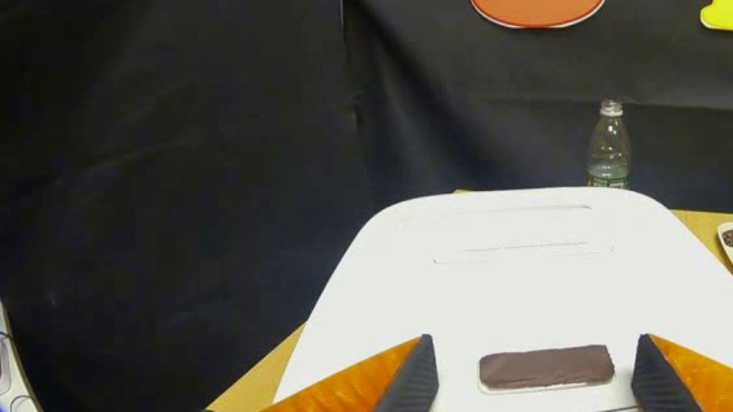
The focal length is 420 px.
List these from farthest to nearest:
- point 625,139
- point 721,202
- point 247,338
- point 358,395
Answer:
point 247,338
point 721,202
point 625,139
point 358,395

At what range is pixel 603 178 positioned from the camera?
500 mm

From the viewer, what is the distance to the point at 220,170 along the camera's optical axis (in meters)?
0.729

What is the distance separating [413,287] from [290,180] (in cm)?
63.2

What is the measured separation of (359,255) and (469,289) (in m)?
0.083

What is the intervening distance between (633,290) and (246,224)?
2.334ft

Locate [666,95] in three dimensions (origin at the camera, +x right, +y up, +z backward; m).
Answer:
(0.515, 0.229, -0.565)

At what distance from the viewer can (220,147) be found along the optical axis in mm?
718

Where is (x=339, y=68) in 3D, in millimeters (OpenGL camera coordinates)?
(-73, 313, -825)

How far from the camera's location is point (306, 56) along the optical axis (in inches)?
30.45

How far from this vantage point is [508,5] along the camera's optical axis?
26.17 inches

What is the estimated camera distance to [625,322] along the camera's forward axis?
0.514 feet

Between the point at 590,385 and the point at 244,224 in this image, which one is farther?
the point at 244,224

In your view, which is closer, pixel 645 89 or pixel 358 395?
pixel 358 395

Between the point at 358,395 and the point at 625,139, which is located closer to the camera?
the point at 358,395

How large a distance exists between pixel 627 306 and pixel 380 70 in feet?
2.587

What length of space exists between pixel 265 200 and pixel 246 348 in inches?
13.81

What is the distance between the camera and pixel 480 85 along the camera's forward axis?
75.2cm

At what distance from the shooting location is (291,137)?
80.4 cm

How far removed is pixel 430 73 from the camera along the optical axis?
0.792 m

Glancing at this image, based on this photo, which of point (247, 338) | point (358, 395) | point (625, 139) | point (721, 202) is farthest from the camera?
point (247, 338)

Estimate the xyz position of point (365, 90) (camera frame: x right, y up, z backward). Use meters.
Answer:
(-0.014, 0.276, -0.870)

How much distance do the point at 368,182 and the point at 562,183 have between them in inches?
16.80
